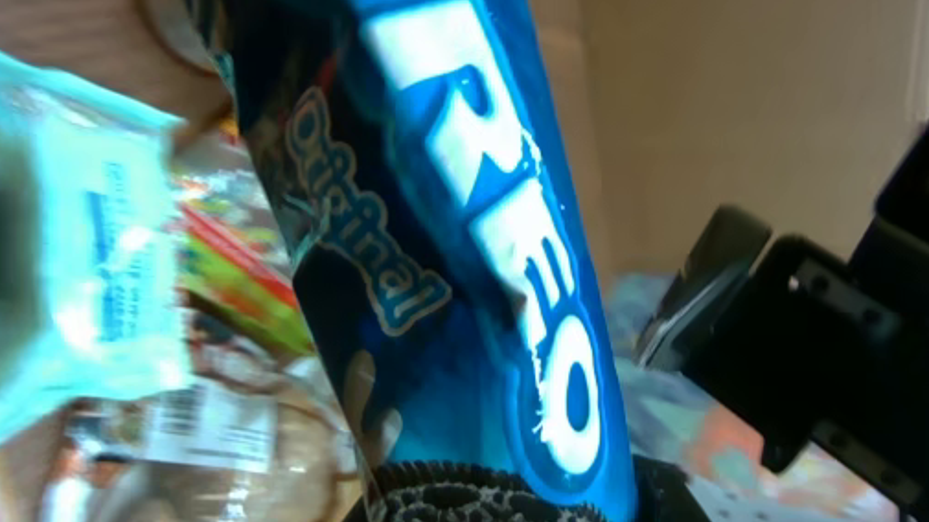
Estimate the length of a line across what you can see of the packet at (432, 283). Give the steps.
Real size ≈ 3.7 cm
Edge pixels: (305, 315), (584, 245)
Size in the image = √((584 − 305)² + (315 − 245)²) = 288 px
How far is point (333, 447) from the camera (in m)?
0.298
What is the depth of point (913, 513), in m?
0.200
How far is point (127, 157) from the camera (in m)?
0.206
